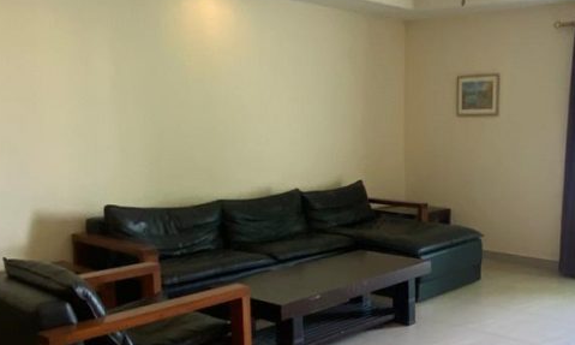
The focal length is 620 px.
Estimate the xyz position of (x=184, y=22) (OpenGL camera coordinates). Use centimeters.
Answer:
(-75, 113, -513)

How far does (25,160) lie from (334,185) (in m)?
2.83

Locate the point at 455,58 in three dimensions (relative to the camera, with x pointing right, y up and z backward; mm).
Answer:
(1751, 1187, -6328)

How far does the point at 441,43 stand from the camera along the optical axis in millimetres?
6454

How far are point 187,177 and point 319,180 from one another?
1.42 m

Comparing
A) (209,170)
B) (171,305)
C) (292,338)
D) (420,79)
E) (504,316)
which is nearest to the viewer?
(171,305)

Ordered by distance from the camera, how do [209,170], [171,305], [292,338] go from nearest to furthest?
1. [171,305]
2. [292,338]
3. [209,170]

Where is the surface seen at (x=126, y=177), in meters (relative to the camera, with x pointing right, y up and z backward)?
(-1.15, -0.05, -4.90)

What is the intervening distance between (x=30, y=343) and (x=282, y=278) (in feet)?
5.47

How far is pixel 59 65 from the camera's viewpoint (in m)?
4.55

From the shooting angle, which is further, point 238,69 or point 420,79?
point 420,79

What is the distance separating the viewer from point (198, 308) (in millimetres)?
2909

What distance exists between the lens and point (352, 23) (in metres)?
6.27

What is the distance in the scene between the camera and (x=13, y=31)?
4.36 meters

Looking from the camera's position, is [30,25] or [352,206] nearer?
[30,25]

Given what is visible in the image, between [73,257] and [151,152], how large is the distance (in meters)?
0.96

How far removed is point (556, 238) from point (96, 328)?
4.45 metres

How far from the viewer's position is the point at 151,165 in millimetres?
5023

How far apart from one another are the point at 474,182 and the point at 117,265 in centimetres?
366

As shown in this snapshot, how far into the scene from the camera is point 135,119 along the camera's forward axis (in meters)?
4.91

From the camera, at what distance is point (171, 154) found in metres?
5.12

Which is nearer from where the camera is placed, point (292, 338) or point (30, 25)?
point (292, 338)

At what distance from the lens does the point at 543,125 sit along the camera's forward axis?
5.61 meters
